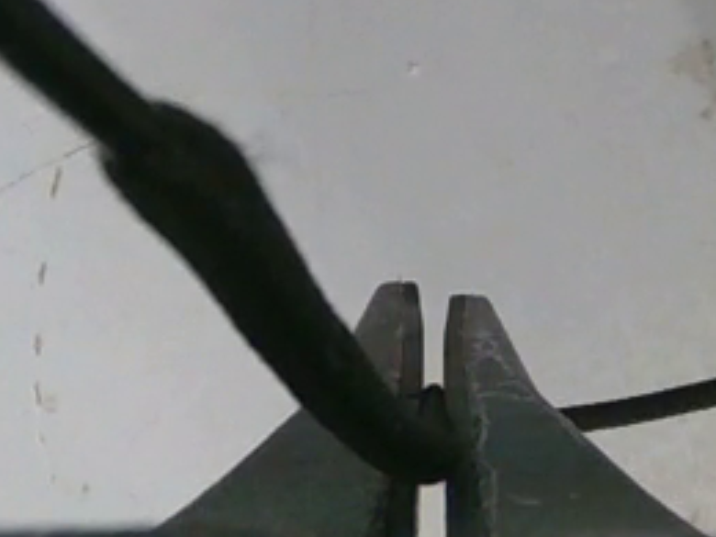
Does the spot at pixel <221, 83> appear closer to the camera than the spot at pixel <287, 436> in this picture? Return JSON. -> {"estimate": false}
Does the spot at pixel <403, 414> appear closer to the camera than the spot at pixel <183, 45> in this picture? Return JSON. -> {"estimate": true}
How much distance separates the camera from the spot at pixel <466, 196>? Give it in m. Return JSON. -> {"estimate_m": 0.257}
